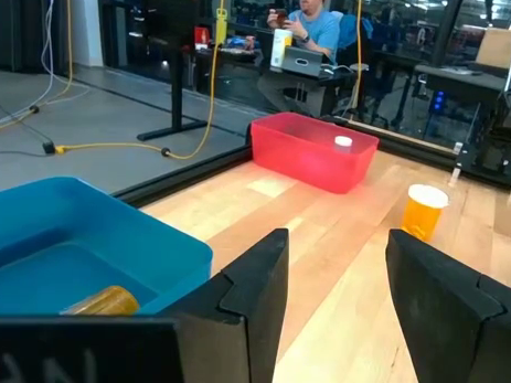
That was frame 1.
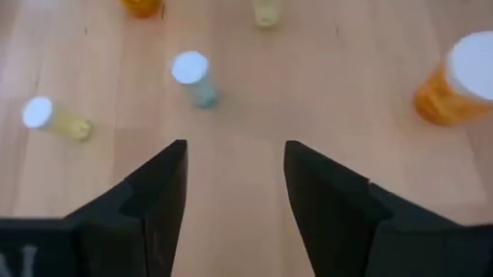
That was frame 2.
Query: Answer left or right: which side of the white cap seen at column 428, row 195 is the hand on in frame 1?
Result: left
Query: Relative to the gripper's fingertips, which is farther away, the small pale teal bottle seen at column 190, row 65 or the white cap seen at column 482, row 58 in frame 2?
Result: white cap
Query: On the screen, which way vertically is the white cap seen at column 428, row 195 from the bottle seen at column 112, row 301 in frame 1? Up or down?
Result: up
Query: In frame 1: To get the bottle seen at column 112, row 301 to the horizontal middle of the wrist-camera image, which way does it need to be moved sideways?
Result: right
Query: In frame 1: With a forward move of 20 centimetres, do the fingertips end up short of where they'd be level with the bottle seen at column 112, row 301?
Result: Nope
